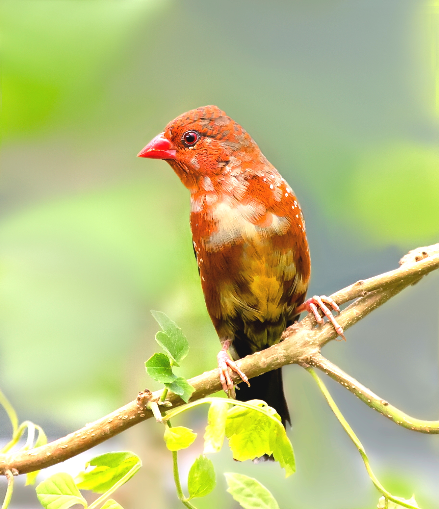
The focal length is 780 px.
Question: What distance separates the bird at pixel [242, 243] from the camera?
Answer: Approximately 219 millimeters.

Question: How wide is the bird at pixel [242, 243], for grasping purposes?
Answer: Approximately 32 millimeters.

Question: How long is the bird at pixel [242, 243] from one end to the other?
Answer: Approximately 94 millimeters.

